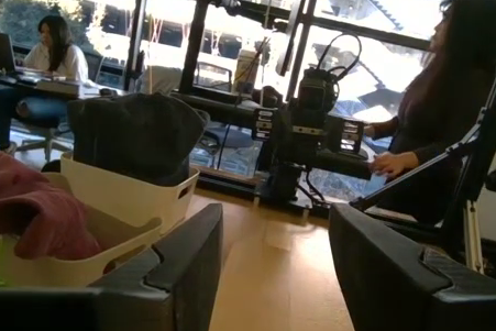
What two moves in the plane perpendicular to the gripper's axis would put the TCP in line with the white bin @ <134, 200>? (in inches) Shift 6.9in left and 7.1in down.
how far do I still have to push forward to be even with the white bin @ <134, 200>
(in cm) Something like 37.1cm.
